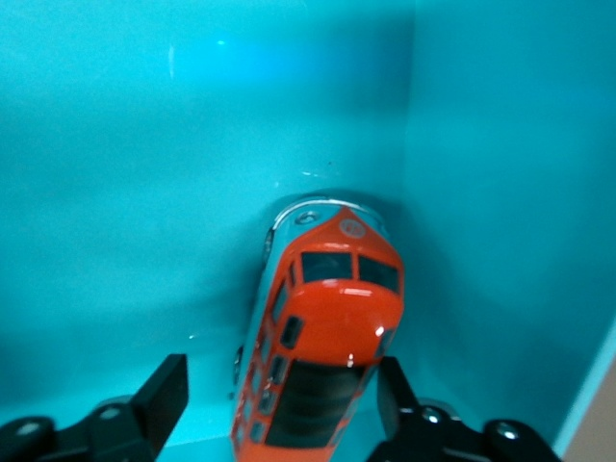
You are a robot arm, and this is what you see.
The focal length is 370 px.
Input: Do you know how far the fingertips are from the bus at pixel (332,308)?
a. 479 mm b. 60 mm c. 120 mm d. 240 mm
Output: b
